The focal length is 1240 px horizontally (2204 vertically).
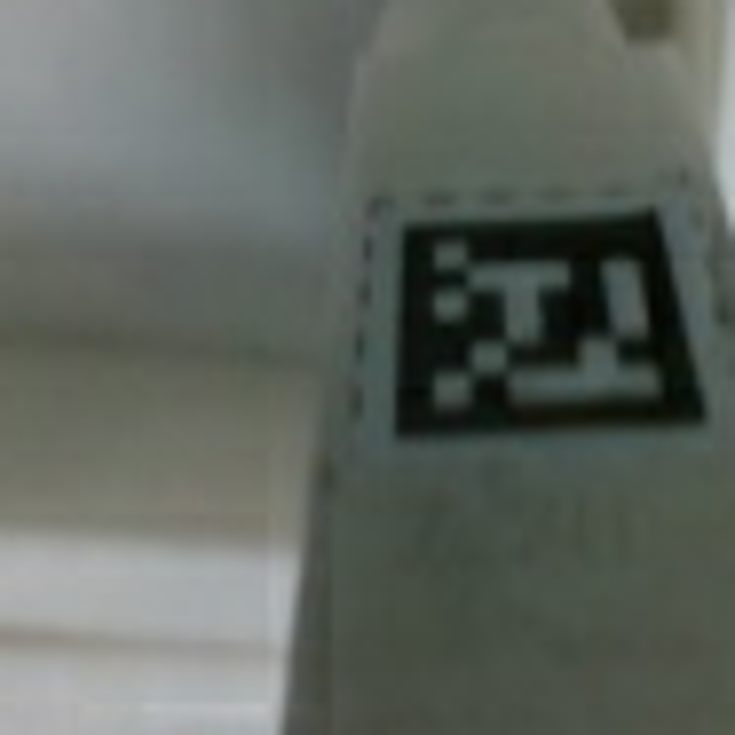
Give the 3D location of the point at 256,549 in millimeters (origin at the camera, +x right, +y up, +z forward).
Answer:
(-12, -11, 138)

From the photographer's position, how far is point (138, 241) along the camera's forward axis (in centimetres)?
15.2

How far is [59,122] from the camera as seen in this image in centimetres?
14.8

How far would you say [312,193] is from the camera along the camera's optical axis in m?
0.150

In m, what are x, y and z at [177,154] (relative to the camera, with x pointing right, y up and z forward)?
(-0.022, 0.014, 0.149)

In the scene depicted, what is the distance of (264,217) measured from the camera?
5.93 inches

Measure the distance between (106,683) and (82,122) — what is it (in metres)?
0.037

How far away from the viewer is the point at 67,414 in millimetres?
148

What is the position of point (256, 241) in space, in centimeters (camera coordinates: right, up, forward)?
(-1.3, 0.9, 15.1)

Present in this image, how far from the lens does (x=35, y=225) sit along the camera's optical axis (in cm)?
15.2

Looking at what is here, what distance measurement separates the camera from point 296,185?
0.150 meters

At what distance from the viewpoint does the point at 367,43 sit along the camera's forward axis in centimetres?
14.5

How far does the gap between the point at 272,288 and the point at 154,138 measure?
17 mm

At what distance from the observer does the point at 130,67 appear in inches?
5.77
